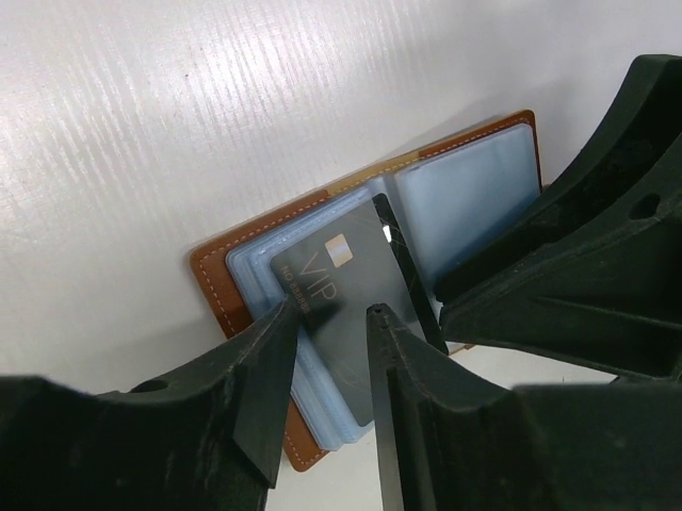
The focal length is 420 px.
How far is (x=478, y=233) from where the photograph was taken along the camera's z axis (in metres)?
0.190

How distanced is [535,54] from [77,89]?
0.655 ft

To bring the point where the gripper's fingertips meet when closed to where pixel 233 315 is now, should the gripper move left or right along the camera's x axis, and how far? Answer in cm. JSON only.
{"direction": "left", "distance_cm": 3.3}

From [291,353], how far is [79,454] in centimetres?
10.9

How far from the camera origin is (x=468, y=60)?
0.608 ft

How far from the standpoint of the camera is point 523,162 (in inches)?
7.61

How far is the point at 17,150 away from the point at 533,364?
10.38 inches

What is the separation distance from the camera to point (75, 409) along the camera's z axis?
3.9 centimetres

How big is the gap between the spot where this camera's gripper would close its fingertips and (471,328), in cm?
5.6

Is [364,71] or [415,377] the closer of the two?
[415,377]

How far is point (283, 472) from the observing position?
6.98 inches

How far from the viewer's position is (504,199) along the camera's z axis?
0.632ft

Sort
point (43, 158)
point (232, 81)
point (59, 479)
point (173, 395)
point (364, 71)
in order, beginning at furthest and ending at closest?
point (364, 71) → point (232, 81) → point (43, 158) → point (173, 395) → point (59, 479)

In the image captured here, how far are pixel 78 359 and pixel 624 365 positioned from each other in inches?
7.35

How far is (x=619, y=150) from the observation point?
152 mm

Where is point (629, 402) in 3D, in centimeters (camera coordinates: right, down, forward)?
(2.3, 1.1, 3.3)

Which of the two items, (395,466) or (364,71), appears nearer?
(395,466)

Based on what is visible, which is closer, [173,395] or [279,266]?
[173,395]

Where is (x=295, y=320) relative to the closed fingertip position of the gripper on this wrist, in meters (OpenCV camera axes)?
(-0.011, 0.003, 0.002)

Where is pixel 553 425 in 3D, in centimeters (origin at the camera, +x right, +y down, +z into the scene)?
(1.6, 1.3, 3.2)

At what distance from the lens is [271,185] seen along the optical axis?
152 mm

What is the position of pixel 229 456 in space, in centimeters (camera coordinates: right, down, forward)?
(-2.2, 3.8, 8.0)

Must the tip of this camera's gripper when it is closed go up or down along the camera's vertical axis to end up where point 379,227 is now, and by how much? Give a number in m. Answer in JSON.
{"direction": "up", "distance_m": 0.032}

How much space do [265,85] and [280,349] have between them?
91 mm

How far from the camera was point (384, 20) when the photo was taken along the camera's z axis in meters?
0.162

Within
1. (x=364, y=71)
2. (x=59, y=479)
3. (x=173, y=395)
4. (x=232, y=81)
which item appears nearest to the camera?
(x=59, y=479)

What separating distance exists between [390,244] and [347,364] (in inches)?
2.02
